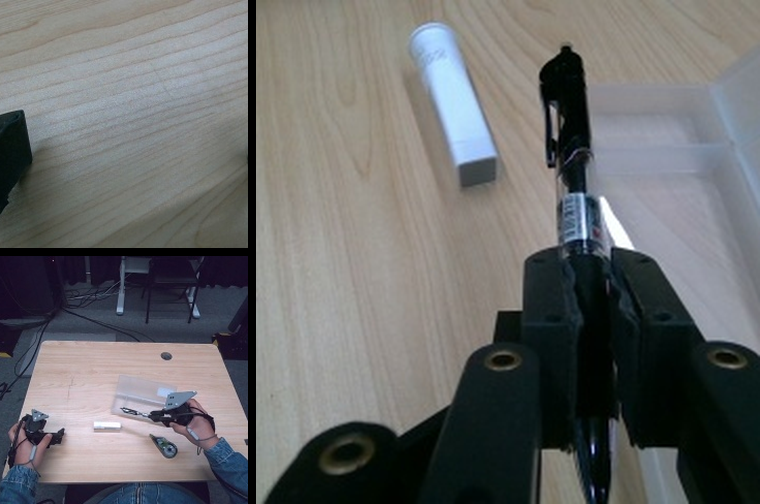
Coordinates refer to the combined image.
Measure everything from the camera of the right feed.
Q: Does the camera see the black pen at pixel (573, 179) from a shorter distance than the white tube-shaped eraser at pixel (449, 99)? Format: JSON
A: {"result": true}
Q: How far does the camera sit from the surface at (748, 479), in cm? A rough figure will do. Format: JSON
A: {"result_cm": 5}
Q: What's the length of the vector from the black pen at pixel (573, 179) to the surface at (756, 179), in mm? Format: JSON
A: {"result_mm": 162}
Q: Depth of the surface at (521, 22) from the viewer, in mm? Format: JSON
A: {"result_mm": 281}
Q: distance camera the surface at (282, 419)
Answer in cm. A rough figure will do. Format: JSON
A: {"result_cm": 17}
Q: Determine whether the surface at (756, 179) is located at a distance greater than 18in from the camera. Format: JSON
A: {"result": false}
